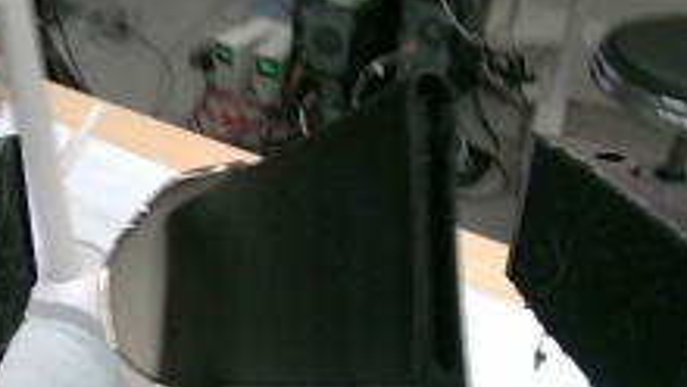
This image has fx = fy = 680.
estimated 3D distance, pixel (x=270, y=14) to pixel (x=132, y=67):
638 millimetres
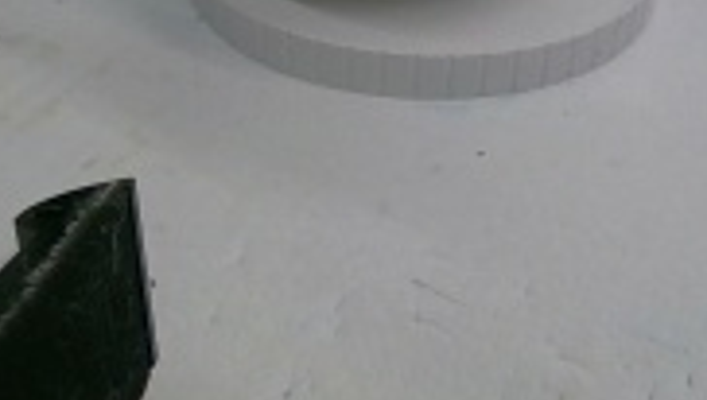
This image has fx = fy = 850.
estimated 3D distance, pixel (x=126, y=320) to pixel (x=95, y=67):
182 millimetres
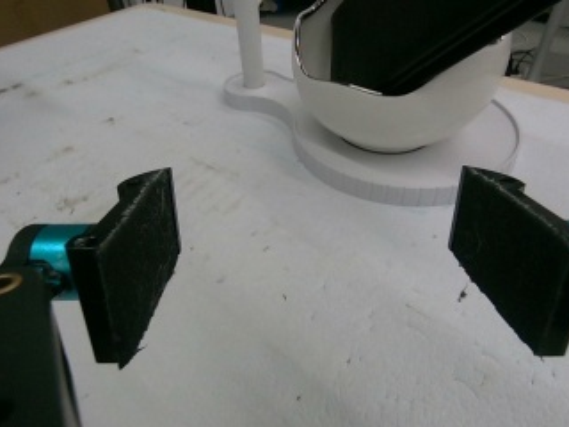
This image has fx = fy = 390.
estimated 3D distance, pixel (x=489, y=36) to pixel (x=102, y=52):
471 millimetres
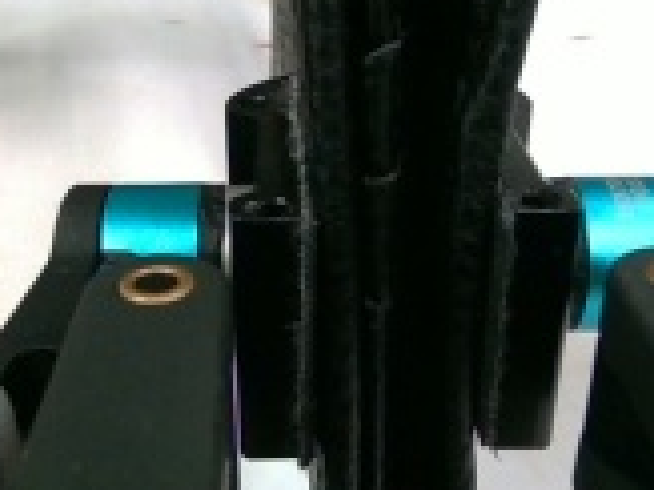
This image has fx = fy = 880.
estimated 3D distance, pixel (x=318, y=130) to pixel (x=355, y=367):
24 millimetres
